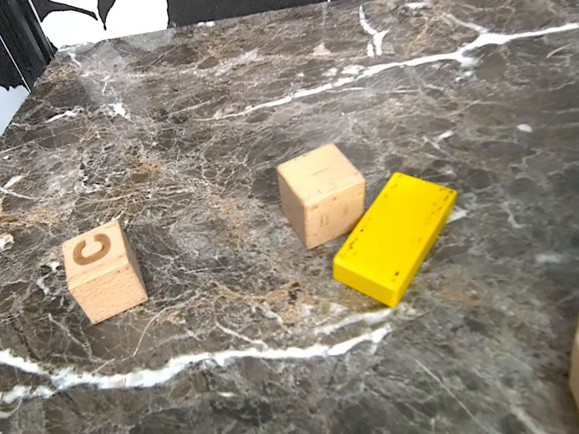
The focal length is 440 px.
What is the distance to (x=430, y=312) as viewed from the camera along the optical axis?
0.19 m

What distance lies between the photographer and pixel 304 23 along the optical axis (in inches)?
14.53

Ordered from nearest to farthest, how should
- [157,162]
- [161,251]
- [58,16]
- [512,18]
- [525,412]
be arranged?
[525,412] < [161,251] < [157,162] < [512,18] < [58,16]

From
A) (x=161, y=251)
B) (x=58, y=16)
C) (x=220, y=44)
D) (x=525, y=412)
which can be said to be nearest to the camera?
(x=525, y=412)

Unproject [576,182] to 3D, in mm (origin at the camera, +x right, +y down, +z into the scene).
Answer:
(125, -14, 233)

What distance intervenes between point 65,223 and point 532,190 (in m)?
0.25

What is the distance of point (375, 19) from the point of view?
1.171 feet

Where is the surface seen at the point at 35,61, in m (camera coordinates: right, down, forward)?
(-0.263, -0.152, 0.417)

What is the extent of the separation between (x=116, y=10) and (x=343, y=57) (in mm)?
233

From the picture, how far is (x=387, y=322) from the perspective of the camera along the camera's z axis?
191 mm

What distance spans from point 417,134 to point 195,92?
15.6 cm

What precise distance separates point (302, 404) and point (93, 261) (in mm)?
106

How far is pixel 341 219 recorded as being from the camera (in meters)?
0.21

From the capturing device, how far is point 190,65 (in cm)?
34.9

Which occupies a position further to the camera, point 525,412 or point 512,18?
point 512,18

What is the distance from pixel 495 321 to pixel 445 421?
45mm

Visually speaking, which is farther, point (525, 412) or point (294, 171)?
point (294, 171)

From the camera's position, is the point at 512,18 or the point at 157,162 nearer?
the point at 157,162

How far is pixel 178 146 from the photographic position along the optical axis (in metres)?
0.28

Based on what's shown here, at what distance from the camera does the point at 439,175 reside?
0.24 meters

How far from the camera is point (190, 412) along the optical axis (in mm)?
169

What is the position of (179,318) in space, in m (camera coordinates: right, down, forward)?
(-0.052, 0.045, 0.198)

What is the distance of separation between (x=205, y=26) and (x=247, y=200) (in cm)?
21.7
